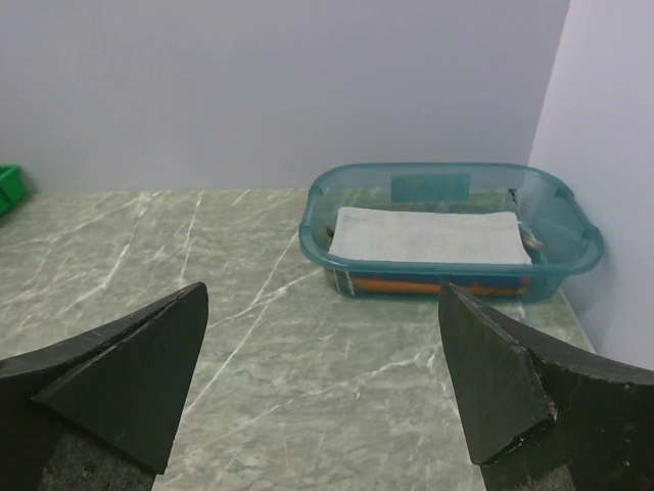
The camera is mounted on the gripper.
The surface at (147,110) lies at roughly 69 cm from the camera.
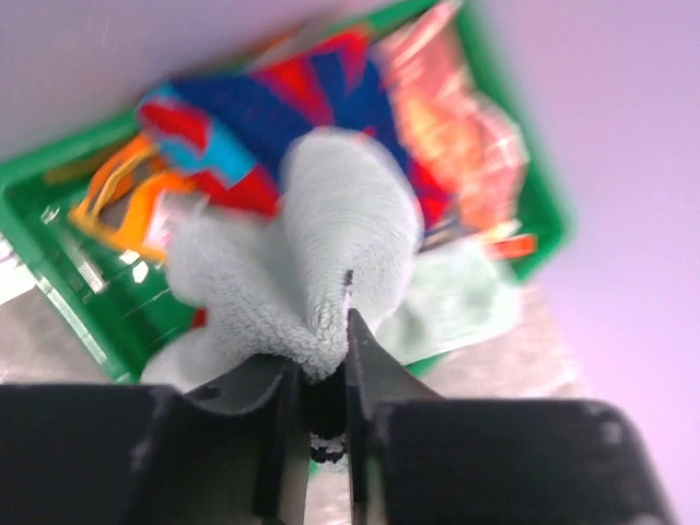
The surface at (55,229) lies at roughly 26 cm from the camera.
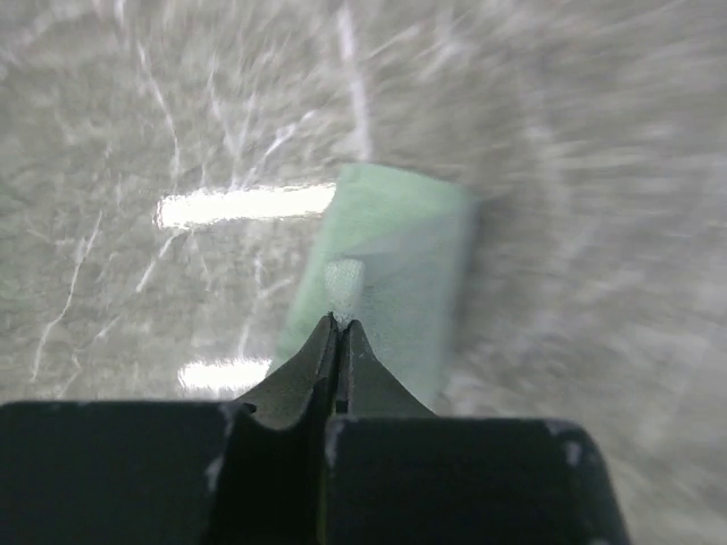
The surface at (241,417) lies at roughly 4 cm from the camera.
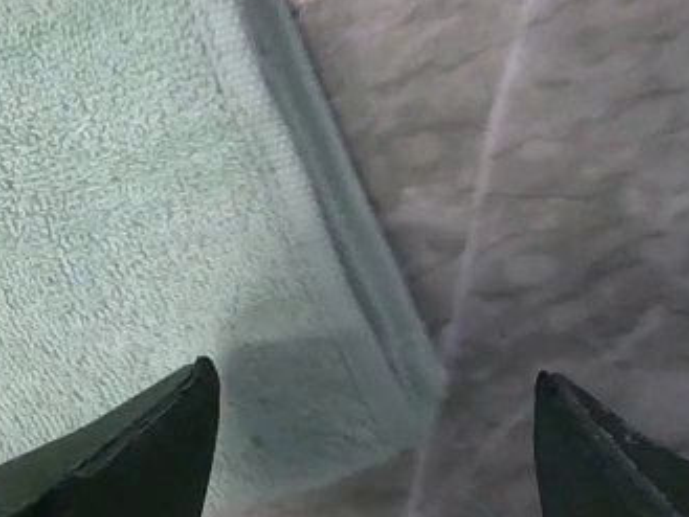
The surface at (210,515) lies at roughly 17 cm from the camera.
